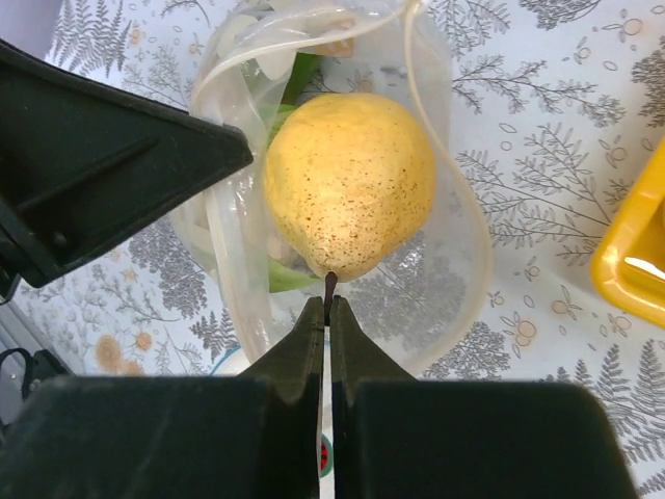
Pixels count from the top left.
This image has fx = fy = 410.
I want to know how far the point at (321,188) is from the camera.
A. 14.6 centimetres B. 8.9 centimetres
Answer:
A
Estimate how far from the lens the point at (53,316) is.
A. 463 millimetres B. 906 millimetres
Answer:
A
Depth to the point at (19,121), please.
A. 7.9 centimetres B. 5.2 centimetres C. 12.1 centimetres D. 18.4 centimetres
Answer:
C
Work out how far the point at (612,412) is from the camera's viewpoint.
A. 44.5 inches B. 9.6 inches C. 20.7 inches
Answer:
B
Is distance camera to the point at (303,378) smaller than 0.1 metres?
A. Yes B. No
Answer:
A
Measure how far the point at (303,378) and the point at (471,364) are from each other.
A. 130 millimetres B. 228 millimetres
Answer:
B
